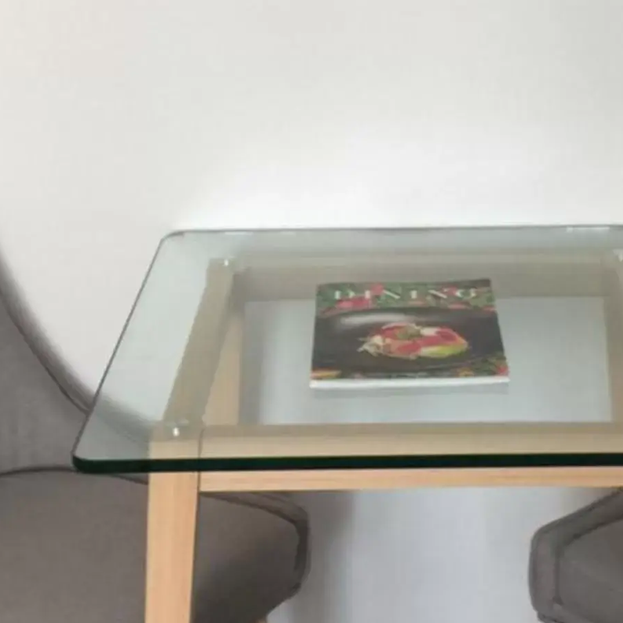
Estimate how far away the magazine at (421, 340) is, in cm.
179.8
